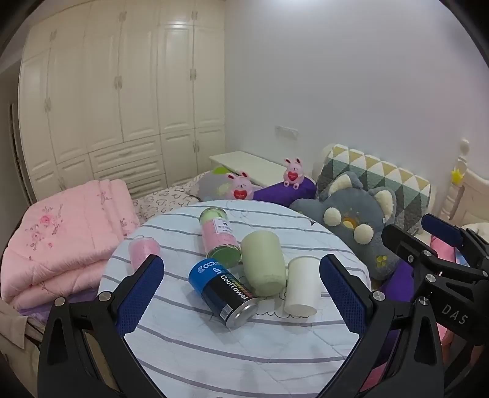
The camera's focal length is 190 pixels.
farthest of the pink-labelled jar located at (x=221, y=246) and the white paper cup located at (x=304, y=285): The pink-labelled jar.
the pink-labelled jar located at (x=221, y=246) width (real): 0.059 m.
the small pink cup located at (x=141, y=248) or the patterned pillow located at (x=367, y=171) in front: The small pink cup.
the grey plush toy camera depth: 0.752 m.
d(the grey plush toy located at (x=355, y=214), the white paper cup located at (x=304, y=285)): 0.661 m.
